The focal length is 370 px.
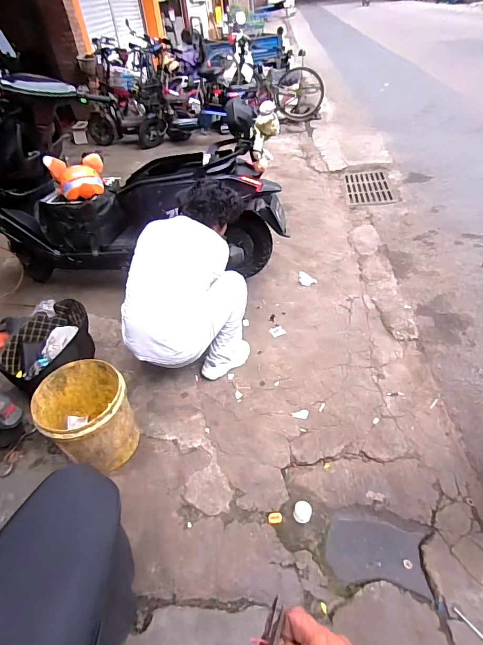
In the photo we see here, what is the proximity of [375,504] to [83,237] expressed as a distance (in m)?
1.83

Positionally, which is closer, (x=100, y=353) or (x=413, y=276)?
(x=100, y=353)

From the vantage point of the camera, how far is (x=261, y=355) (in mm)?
1853

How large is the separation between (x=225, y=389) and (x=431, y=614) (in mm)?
1049

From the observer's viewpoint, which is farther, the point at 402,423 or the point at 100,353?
the point at 100,353

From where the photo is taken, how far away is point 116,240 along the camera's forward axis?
1979mm

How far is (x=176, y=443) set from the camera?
1532 millimetres

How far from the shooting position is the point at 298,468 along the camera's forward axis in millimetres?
1448

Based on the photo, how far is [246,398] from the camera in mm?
1681

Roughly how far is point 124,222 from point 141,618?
65.95 inches

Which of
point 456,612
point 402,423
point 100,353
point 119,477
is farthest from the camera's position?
point 100,353

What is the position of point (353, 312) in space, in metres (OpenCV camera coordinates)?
(0.626, -0.057, 2.075)

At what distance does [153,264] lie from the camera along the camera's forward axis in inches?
60.52

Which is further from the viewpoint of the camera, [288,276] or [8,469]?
[288,276]

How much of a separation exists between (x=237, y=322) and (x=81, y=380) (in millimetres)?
709

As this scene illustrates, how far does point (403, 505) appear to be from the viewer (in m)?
1.34

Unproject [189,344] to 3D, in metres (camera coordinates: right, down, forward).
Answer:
(-0.217, 0.094, 1.551)

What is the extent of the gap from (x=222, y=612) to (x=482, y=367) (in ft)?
4.89

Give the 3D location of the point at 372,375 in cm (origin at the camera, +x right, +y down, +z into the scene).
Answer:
(61.9, 25.2, 174.7)

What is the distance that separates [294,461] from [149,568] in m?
0.63

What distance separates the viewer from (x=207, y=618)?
1.13 meters

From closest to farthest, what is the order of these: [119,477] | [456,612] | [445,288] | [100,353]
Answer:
[456,612], [119,477], [100,353], [445,288]

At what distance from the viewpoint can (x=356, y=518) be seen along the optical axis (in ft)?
4.33
